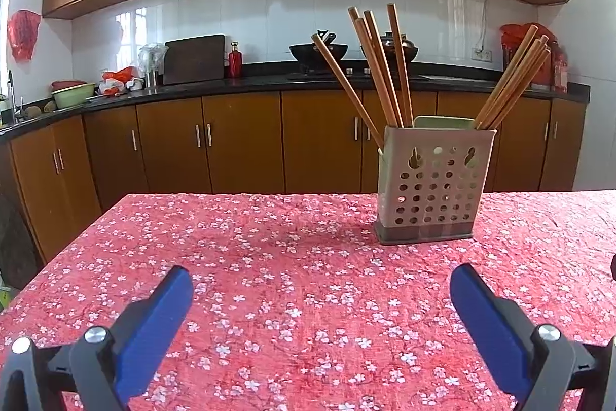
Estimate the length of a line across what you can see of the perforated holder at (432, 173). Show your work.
Physical span: about 15.4 cm
Edges: (431, 241), (439, 116)
Span in the image = sqrt((439 - 431)^2 + (241 - 116)^2) = 125 px
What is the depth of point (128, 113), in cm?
133.8
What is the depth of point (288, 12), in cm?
172.9
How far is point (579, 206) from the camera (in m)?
0.43
